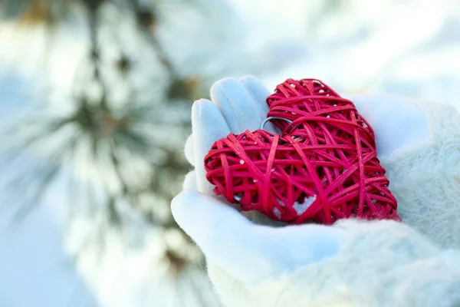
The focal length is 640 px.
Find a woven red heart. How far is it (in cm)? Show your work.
Pixel: (304, 160)
Opposite edges: (208, 154), (384, 170)
Span in the image = √((384 − 208)² + (170 − 154)²) = 177 px
Real span ≈ 11.5 cm
Depth = focal length × real span / span in the image = 640 × 11.5 / 177 = 41.6 cm
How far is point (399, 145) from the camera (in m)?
0.485
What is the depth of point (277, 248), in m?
0.355
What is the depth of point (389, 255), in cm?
34.0
